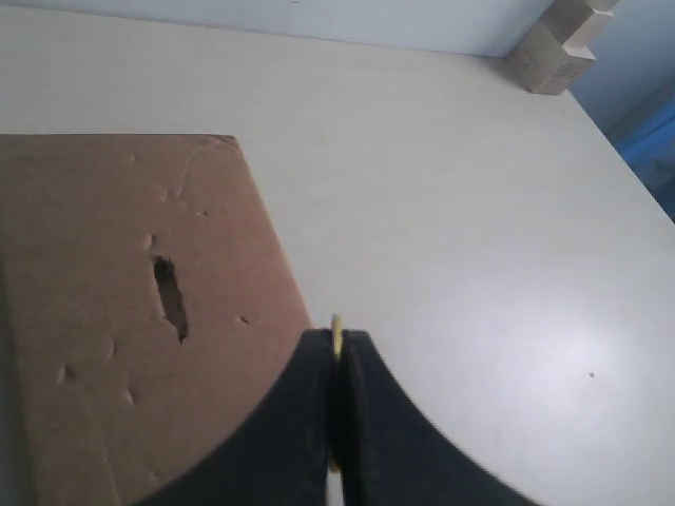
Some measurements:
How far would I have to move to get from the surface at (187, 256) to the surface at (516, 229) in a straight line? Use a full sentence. The surface at (187, 256) and the surface at (516, 229) are 0.443 m apart.
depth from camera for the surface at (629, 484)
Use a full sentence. Relative to the camera, the surface at (629, 484) sits at a depth of 0.465 m.
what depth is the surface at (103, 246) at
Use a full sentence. The image puts the surface at (103, 246) at a depth of 0.246 m.
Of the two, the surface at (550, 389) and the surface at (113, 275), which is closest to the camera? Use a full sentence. In the comparison between the surface at (550, 389) and the surface at (113, 275), the closer to the camera is the surface at (113, 275).
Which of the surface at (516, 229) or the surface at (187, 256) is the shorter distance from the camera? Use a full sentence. Of the surface at (187, 256) and the surface at (516, 229), the one nearer the lens is the surface at (187, 256).
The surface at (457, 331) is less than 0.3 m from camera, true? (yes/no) No.
